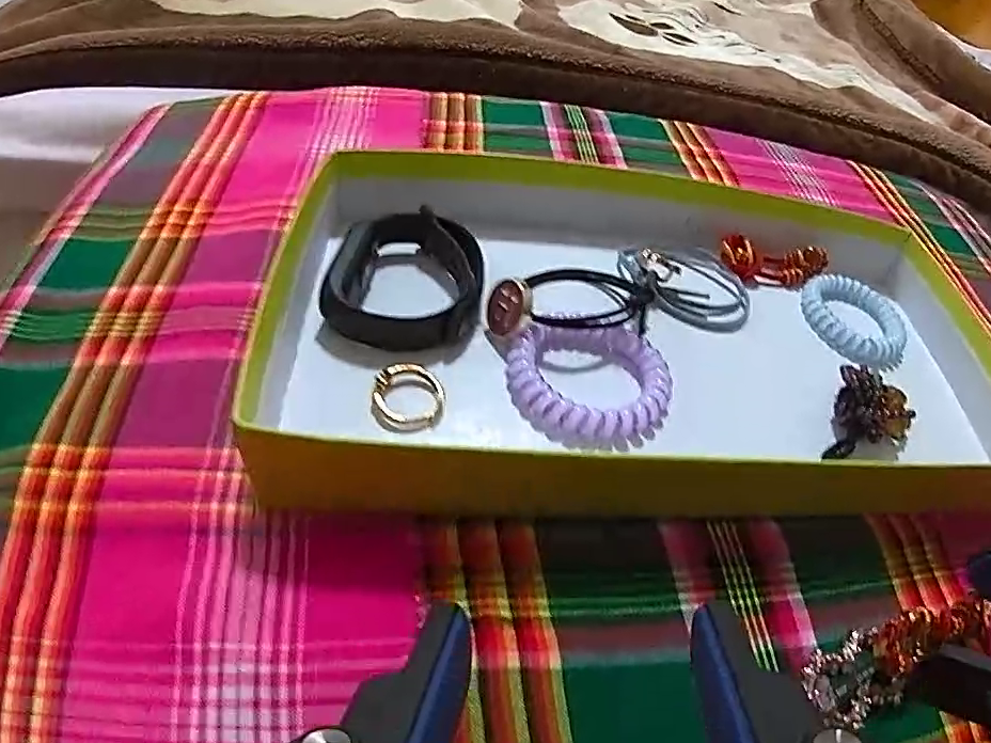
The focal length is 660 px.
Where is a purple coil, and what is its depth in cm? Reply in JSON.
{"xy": [566, 422], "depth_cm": 19.8}
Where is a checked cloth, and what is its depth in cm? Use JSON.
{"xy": [74, 600], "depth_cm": 13.3}
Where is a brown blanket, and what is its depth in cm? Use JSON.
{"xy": [791, 46], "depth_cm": 96.3}
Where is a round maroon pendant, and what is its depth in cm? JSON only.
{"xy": [507, 305], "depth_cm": 21.2}
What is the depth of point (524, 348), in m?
0.21
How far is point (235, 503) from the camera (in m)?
0.16
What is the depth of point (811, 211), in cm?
28.2
